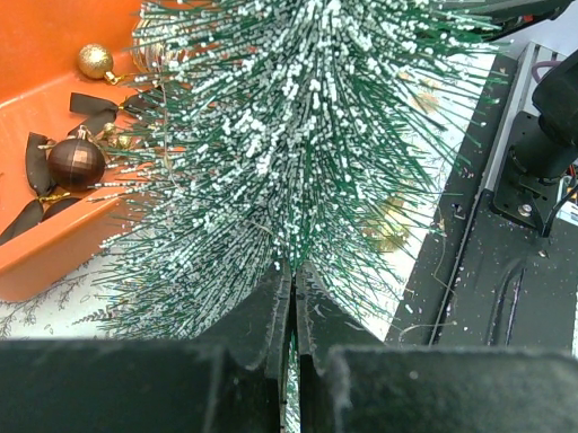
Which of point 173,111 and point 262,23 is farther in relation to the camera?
point 173,111

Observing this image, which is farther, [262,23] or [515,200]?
[515,200]

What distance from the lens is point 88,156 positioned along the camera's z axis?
1.303 ft

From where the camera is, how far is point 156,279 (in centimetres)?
16.2

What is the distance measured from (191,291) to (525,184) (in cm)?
47.4

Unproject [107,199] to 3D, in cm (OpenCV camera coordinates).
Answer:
(-12.3, -1.2, 30.0)

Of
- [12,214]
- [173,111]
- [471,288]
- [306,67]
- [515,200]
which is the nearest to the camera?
[306,67]

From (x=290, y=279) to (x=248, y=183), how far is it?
0.031 meters

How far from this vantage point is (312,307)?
10.3 centimetres

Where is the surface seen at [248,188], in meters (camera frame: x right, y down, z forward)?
(-0.012, -0.008, 0.130)

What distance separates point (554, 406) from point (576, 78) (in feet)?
1.645

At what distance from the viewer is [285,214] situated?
13.2cm

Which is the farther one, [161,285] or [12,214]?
[12,214]

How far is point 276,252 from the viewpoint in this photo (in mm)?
140

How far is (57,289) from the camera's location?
36.8cm

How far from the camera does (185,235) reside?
0.150m

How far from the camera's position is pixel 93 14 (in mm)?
492

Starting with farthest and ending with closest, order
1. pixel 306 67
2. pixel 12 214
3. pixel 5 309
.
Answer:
pixel 12 214 > pixel 5 309 > pixel 306 67

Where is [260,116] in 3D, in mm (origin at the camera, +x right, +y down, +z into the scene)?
(-8, -26, 115)

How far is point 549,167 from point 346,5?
492 millimetres

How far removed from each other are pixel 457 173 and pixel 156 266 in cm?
45.5

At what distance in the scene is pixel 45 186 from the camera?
0.401 m

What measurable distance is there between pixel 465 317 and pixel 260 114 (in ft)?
1.188
